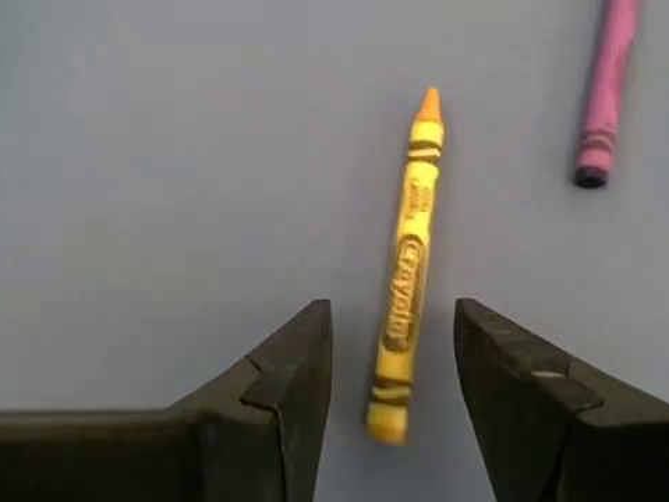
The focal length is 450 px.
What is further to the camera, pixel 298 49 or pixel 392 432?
pixel 298 49

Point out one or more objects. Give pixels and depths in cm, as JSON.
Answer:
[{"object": "yellow crayon", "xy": [403, 303], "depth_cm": 11.1}]

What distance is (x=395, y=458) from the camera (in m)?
0.11

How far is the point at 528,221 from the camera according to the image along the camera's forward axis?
0.410 feet

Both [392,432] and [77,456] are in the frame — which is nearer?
[77,456]

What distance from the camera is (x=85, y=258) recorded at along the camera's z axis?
0.12 m

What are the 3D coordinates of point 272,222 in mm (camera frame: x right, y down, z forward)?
(-16, -8, 121)

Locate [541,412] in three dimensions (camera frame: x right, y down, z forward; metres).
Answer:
(0.032, 0.025, 0.068)

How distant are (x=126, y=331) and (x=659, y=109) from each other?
0.544 feet

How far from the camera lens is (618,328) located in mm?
120

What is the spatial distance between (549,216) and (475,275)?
2.8 cm

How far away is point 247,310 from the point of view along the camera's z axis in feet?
0.38

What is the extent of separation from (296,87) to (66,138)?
0.06 meters

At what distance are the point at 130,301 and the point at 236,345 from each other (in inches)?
1.13

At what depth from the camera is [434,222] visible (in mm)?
123

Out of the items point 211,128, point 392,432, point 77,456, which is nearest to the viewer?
point 77,456

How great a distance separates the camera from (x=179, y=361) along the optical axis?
112mm

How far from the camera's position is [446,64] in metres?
0.13
